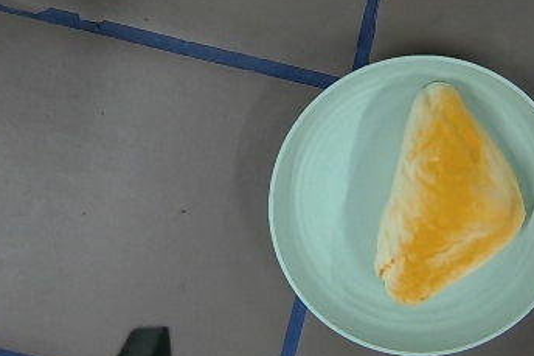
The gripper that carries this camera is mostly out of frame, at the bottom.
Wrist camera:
Measured against the claw, the green plate located at column 329, row 235 lies left.
Measured along the approach axis, the fingertips are short of the green plate located at column 329, row 235 by 32.1 cm.
